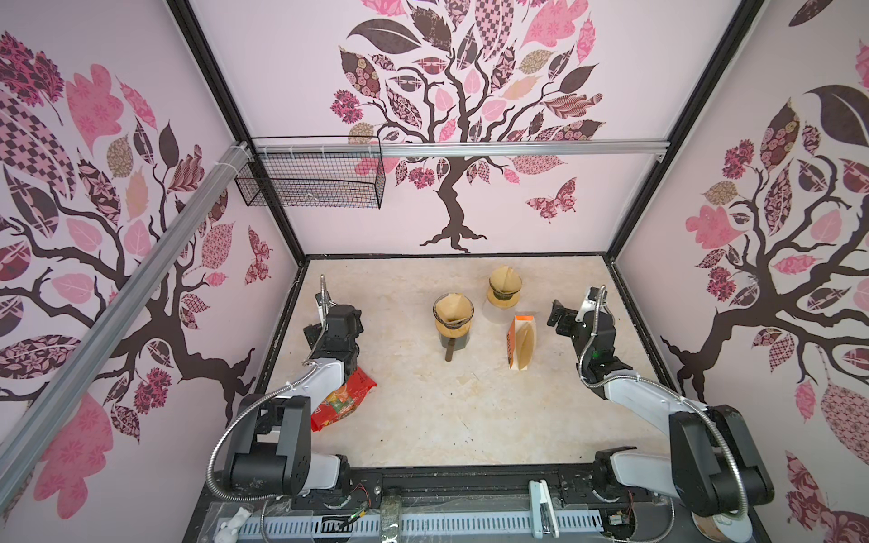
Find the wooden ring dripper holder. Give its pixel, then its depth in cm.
(453, 333), 89.5 cm
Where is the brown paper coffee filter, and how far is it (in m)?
(453, 307), 0.907 m
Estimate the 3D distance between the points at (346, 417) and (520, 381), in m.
0.484
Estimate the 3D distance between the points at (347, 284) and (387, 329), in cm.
24.2
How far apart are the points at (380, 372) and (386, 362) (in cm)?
3.4
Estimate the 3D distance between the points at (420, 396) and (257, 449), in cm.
50.0
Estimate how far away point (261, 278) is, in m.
1.019
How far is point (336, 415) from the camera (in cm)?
83.1
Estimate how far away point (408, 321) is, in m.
1.049
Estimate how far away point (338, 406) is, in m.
0.848
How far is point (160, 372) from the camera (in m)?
0.652
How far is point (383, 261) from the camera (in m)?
1.223
